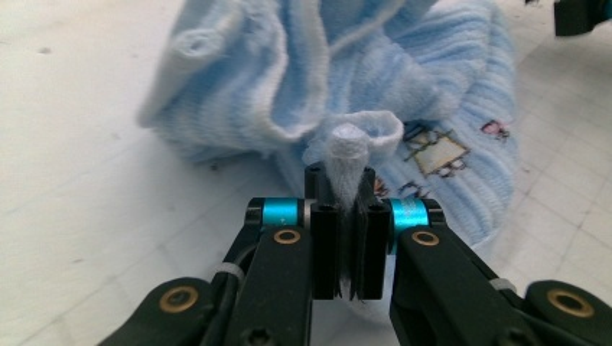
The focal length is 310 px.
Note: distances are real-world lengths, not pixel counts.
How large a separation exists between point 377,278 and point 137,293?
91 millimetres

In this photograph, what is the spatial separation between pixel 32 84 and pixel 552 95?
1.025ft

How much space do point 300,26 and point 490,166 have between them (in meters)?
0.098

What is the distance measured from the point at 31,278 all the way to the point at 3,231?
2.8cm

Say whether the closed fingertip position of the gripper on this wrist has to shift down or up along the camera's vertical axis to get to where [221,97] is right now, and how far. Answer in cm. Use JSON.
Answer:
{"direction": "up", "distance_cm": 3.6}

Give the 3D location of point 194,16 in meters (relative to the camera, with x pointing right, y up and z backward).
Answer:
(-0.035, 0.049, -0.096)

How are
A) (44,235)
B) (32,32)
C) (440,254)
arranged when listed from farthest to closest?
(32,32)
(44,235)
(440,254)

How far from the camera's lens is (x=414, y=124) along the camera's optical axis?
0.464 ft

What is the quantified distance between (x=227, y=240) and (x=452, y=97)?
0.392ft

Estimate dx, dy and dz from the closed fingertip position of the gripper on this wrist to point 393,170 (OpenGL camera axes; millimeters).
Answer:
(24, 8, -9)

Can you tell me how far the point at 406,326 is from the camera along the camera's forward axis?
7.0 cm

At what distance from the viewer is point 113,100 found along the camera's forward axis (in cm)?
17.7

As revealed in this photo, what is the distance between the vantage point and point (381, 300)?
0.292ft

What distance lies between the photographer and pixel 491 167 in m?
0.134

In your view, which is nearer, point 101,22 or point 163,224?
point 163,224

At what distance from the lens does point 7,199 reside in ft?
0.451

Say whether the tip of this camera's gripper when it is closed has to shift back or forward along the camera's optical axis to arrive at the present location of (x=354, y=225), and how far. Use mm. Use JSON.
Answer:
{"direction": "back", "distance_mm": 28}

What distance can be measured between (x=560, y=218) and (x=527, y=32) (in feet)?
0.563

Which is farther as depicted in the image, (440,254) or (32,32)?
(32,32)

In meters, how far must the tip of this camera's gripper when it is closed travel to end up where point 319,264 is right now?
0.036

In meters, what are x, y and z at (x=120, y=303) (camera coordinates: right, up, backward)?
(-0.068, -0.048, -0.114)

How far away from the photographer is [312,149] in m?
0.112

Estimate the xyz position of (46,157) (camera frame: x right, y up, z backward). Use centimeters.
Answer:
(-12.7, 0.7, -15.2)

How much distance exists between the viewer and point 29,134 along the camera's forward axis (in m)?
0.160

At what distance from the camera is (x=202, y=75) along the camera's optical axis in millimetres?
118

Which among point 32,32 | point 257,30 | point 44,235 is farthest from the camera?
point 32,32

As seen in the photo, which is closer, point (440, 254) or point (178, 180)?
point (440, 254)
